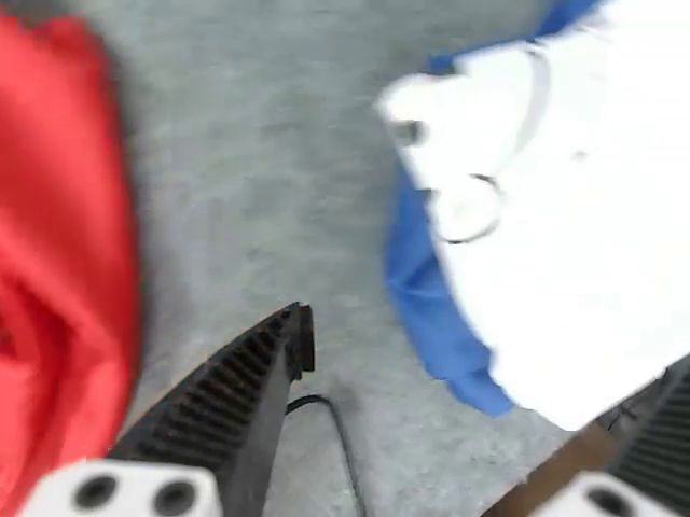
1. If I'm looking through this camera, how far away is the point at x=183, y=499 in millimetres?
about 70 millimetres
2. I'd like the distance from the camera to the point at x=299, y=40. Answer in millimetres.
about 217 millimetres
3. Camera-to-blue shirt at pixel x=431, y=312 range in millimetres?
about 211 millimetres
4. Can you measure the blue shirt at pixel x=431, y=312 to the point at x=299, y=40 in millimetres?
about 133 millimetres
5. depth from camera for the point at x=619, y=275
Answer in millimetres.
about 190 millimetres
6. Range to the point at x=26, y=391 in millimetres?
about 201 millimetres
